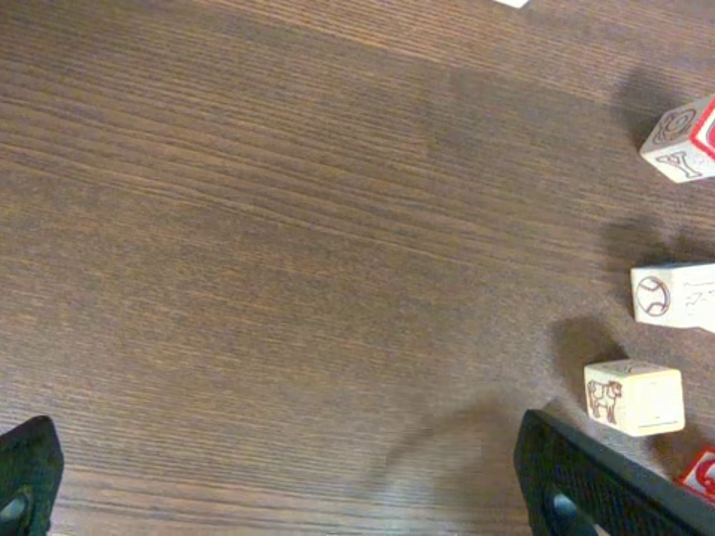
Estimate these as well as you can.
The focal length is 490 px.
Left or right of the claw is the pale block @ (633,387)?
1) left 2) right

2

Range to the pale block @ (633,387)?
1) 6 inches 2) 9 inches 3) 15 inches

2

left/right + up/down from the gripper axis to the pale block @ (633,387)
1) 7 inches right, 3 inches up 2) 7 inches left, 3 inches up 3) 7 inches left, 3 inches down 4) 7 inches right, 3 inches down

4

